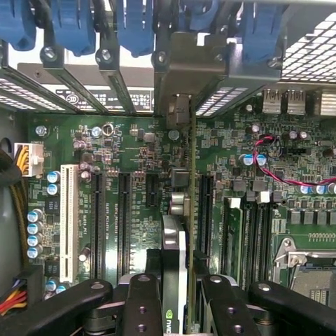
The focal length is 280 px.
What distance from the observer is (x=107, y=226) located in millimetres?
210

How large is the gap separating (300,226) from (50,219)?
194 millimetres

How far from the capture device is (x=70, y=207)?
198mm

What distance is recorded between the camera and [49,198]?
0.672 feet

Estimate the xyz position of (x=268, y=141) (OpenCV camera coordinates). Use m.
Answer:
(0.077, -0.020, 0.213)

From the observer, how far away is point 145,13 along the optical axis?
0.285 ft

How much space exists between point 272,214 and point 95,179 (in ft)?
0.458

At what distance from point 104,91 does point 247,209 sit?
137 millimetres

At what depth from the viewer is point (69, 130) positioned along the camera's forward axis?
0.678ft

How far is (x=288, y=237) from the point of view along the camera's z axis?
0.715 ft

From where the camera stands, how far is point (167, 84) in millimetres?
120

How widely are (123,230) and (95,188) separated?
1.52 inches

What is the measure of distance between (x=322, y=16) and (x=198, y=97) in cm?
6.3

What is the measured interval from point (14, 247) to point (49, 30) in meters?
0.167

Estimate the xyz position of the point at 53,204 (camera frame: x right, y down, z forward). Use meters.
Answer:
(-0.086, 0.028, 0.205)

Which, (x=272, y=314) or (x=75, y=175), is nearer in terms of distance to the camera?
(x=272, y=314)

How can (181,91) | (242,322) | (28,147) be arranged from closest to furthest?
1. (242,322)
2. (181,91)
3. (28,147)

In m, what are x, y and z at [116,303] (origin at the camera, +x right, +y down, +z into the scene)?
(-0.017, 0.045, 0.090)

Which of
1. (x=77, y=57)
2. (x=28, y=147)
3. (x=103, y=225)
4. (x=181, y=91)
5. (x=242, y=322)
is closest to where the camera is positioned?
(x=242, y=322)

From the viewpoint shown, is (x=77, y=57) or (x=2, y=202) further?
(x=2, y=202)

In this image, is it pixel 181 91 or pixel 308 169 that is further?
pixel 308 169

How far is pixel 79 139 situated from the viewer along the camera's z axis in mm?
207

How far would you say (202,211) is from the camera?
21.1 centimetres
